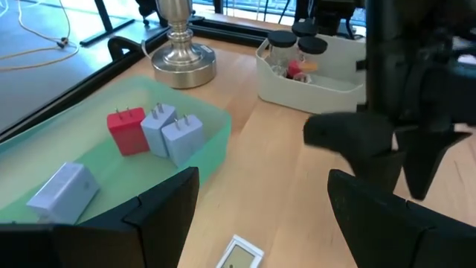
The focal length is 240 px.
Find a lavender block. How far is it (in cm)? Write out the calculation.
Pixel: (62, 187)
Edge pixels: (49, 180), (83, 212)
Size in the image = √((83 - 49)² + (212 - 180)²) = 47 px
Real size ≈ 5.0 cm
Distance = focal length · real size / size in the image = 240 · 5.0 / 47 = 25.5 cm
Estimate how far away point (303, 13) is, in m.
0.806
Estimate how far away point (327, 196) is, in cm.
29.7
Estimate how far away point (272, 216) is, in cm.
27.8
